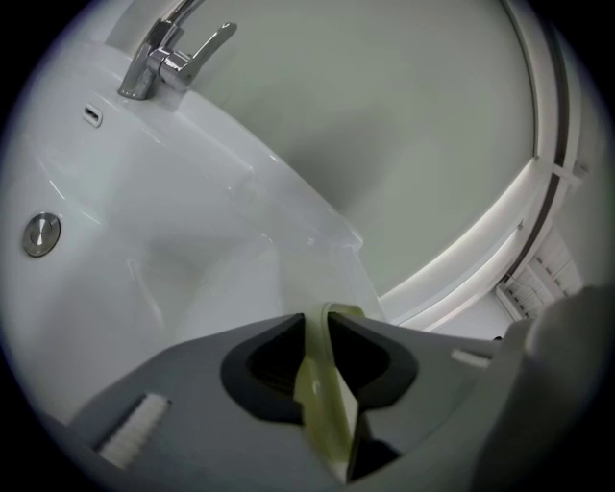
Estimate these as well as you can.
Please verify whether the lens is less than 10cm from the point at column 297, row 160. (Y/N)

N

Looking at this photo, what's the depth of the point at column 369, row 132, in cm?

29.5cm

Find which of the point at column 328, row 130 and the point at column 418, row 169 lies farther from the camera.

the point at column 418, row 169

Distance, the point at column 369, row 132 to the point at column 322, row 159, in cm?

14.4cm

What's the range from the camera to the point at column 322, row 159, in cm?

33.2cm

